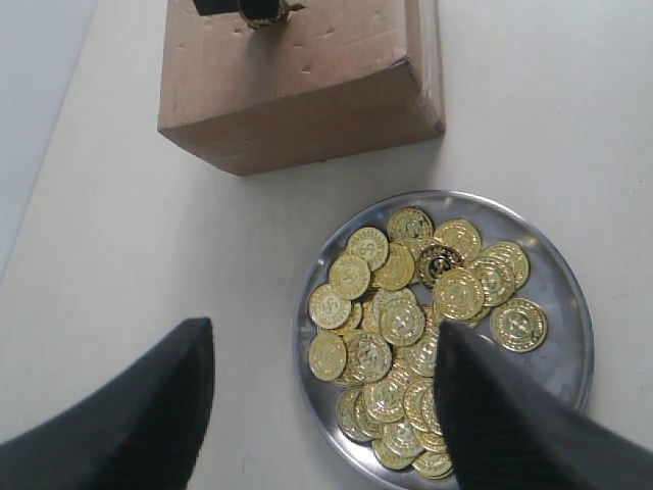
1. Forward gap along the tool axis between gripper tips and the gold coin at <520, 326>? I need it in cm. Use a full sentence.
Looking down the gripper's axis, the fingertips are behind the gold coin at <520, 326> by 17.9 cm.
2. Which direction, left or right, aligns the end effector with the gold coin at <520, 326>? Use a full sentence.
Aligning the TCP with the gold coin at <520, 326> requires a shift to the right.
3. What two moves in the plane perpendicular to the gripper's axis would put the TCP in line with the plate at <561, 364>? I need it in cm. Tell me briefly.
You'd move 14.3 cm right and 11.8 cm down.
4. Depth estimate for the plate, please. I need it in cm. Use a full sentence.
The range from the camera to the plate is 31.0 cm.
